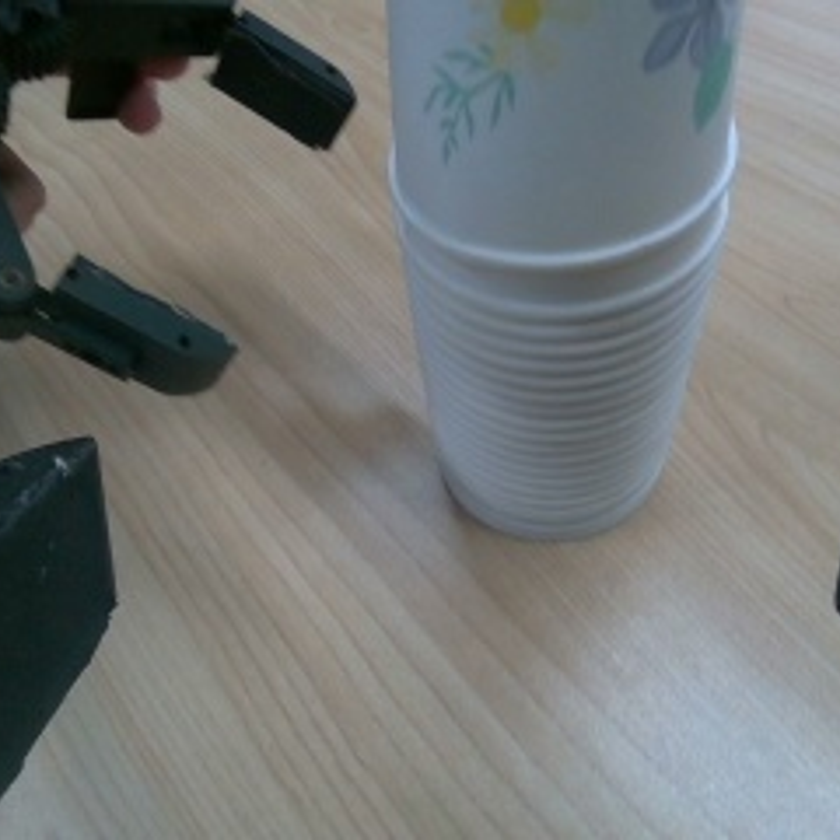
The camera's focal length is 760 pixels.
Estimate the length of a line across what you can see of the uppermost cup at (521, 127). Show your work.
Physical size ≈ 6.2 cm
Endpoints: (393, 127), (733, 127)
Size in the image = 733 - 393 = 340 px
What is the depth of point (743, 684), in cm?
19.9
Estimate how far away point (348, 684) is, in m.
0.213
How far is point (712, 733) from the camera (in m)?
0.193
